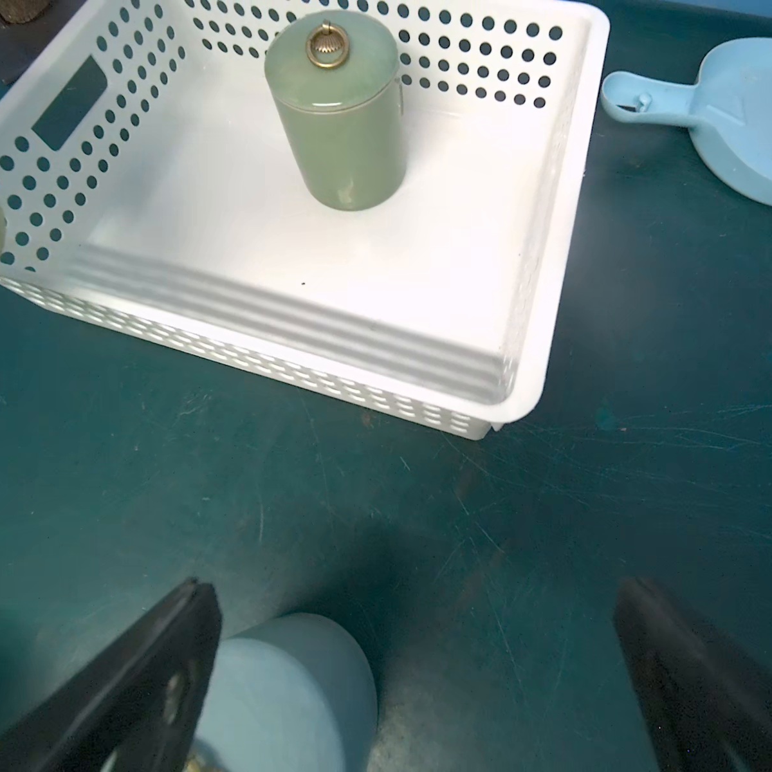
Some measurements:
The forward distance from the fingertips along the tool axis to the dustpan is three hundred twenty millimetres.
The TCP, moving up or down in the tool frame to center on the dustpan, needs to go one hundred two millimetres up.
To point right at the basket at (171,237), the image-frame shift for the gripper is up.
The left-right offset of the dustpan with respect to the end effector is two hundred sixty-nine millimetres right.
